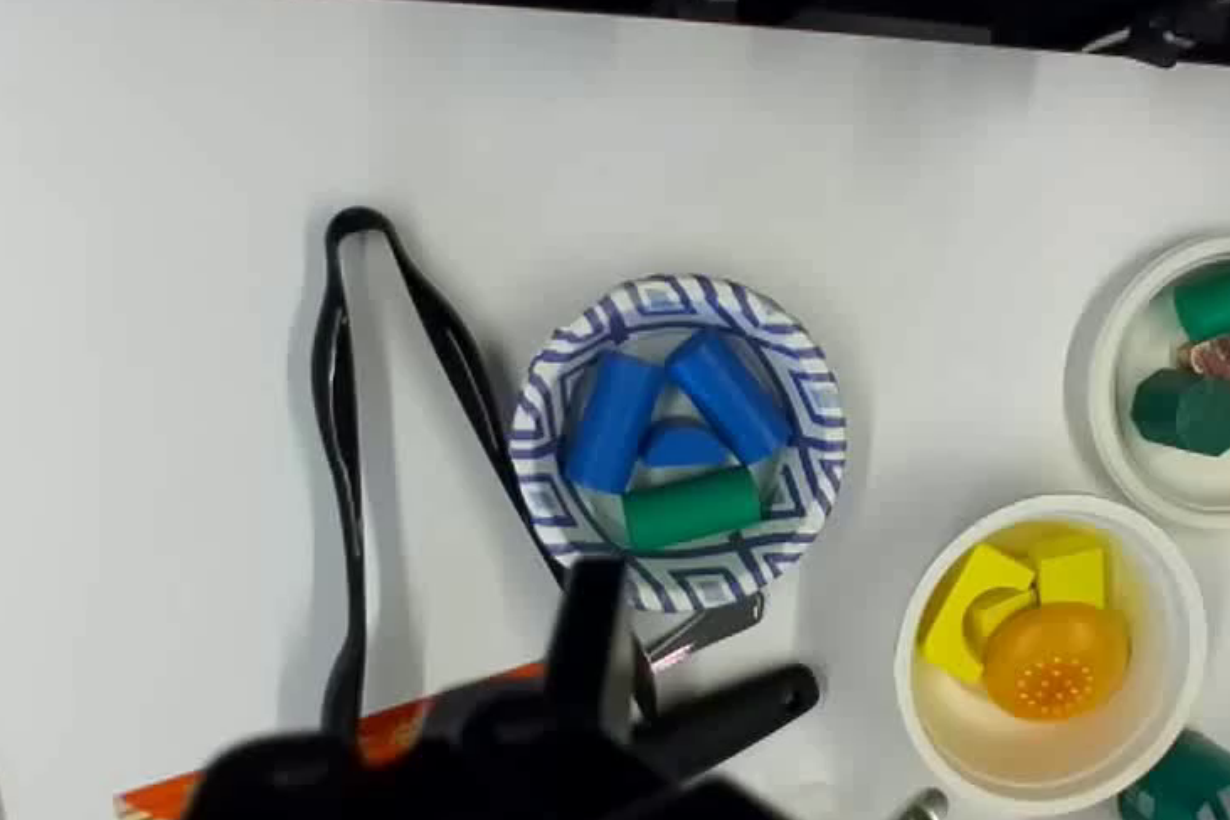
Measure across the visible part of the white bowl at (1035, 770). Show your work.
True size ≈ 15.5 cm
Opposite edges: (925, 761), (1177, 547)
Size in the image = sqrt((1177 - 925)^2 + (761 - 547)^2) = 331 px
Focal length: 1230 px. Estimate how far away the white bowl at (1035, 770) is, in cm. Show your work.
Depth = focal length * true size / size in the image = 1230 * 15.5 / 331 = 57.6 cm
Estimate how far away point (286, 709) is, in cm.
56.8
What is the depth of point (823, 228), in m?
0.58
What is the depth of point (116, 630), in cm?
54.9
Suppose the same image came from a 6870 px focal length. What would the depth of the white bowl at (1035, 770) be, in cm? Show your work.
Depth = focal length * true size / size in the image = 6870 * 15.5 / 331 = 321.7 cm
